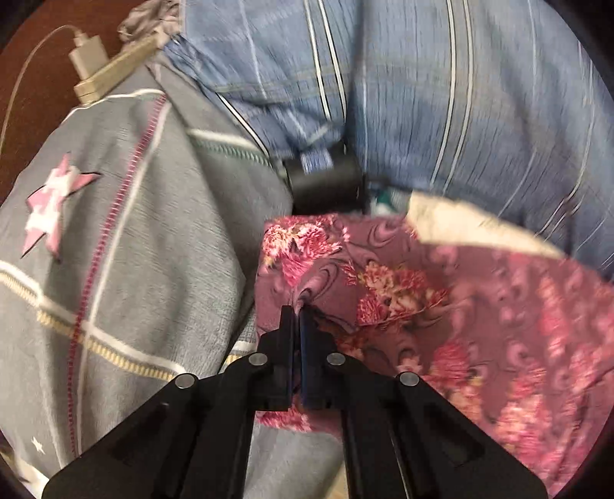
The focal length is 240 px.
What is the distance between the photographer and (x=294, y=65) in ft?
0.479

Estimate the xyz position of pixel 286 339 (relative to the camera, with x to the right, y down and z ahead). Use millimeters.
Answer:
(-7, 35, 92)

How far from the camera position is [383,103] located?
0.145m

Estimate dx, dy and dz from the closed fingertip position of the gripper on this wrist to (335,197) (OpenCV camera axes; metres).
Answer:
(0.030, -0.087, 0.079)

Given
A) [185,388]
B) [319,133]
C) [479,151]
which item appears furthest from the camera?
[319,133]

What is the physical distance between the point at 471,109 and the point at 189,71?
0.275 m

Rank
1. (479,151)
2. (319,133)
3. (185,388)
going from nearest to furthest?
(185,388), (479,151), (319,133)

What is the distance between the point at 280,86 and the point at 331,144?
69 mm

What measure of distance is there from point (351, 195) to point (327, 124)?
0.223 feet

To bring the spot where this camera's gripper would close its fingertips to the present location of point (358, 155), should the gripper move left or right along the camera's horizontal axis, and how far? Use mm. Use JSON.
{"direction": "right", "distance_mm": 47}

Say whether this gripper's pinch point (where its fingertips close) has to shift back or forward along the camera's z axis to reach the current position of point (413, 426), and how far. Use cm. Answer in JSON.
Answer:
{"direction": "back", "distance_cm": 8.2}

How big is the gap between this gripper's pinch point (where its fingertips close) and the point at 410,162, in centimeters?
14.2

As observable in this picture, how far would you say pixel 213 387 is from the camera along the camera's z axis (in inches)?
2.63

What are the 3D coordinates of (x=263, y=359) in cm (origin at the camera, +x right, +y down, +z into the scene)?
(-1.4, 3.7, 7.8)

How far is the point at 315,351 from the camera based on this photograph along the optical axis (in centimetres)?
8.6

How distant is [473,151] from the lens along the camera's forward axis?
13.0 cm

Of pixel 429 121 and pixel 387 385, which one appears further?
pixel 429 121

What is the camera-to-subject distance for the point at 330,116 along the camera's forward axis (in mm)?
167

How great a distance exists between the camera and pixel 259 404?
6.7 cm

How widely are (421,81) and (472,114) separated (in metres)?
0.044

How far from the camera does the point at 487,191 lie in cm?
14.1

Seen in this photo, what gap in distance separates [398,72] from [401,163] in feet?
0.246

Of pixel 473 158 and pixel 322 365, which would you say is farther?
pixel 473 158

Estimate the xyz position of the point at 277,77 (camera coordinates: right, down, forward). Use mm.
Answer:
(-22, -150, 158)

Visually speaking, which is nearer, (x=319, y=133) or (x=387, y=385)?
(x=387, y=385)

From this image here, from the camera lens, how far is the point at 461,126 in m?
0.124

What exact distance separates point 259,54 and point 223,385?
0.231 m
